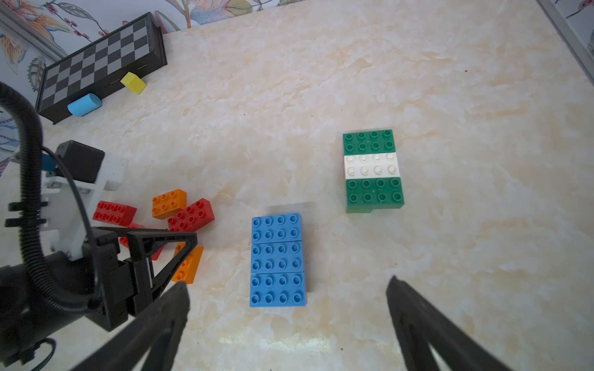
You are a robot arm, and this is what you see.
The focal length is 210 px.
Input: The green-white-green block at (372, 170): how far in front of the fingers, along the direction the hand points, in centimetres?
Output: about 17.9 centimeters
Input: Which side of the fingers is the green-white-green block at (372, 170) on, and how far over, in centimetres?
Output: right: 10.2 centimeters
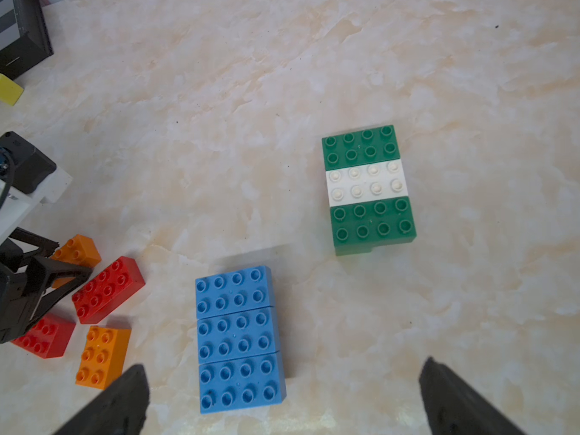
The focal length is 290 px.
Input: The blue block at (237, 340): how far in front of the fingers, along the direction the hand points, in centimetres?
Output: about 10.2 centimeters
Input: Which side of the fingers is the blue block at (237, 340) on, and how far over, in centimetres?
Output: left: 4.2 centimeters
